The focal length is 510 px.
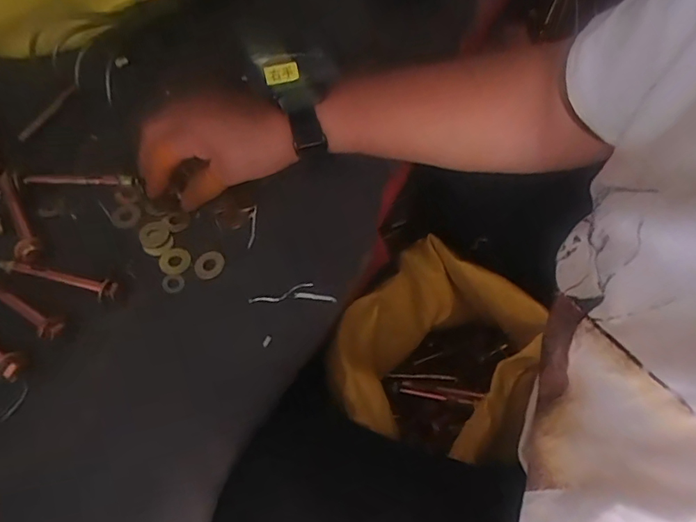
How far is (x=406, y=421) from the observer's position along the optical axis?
58.3 centimetres

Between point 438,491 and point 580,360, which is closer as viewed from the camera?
point 580,360

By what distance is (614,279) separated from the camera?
11.14 inches

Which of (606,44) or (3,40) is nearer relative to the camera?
(606,44)

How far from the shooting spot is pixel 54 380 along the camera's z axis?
35.2 cm

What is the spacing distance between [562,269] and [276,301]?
0.671 feet

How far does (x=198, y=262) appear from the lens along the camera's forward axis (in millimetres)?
403

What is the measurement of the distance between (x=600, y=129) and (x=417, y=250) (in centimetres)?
24.6

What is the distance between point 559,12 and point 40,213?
1.133 meters

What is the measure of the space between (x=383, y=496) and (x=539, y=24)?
1.088 metres

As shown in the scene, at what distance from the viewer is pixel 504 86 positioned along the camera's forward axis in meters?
0.392

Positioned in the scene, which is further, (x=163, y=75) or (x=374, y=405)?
(x=163, y=75)

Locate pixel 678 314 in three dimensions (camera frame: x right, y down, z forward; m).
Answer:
(0.154, 0.025, 0.239)

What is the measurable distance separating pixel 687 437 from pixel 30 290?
419 mm

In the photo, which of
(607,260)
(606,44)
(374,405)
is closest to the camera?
(607,260)

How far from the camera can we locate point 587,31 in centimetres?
35.5

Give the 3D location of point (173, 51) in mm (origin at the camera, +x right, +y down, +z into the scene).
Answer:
(-205, -246, 603)

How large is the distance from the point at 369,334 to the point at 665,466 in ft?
1.074

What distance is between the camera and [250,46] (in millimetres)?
756

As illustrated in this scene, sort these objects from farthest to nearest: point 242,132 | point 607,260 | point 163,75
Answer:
point 163,75
point 242,132
point 607,260

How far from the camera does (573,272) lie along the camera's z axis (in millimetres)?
343

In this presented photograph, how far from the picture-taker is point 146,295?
0.387m

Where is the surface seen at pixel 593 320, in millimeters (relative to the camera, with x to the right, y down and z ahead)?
(139, 34, 292)
